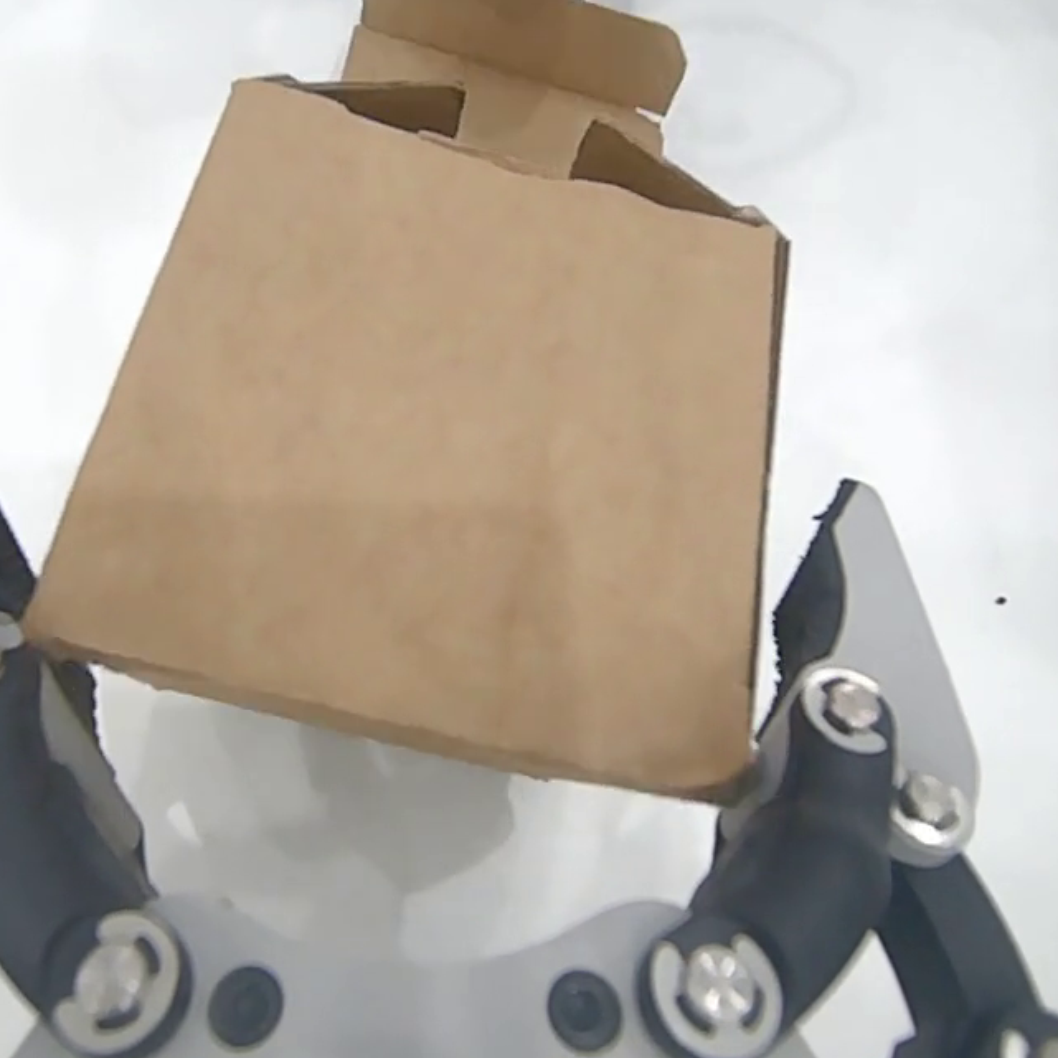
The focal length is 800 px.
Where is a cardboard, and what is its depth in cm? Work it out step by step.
Location: (428, 466)
Endpoints: (154, 287), (770, 436)
Apparent span = sqrt((770 - 154)^2 + (436 - 287)^2) = 634 px
True span ≈ 7.9 cm
Distance = focal length * true span / apparent span = 800 * 7.9 / 634 = 10.0 cm
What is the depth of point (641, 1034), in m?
0.054
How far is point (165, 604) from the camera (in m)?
0.084
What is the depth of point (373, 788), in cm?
15.7
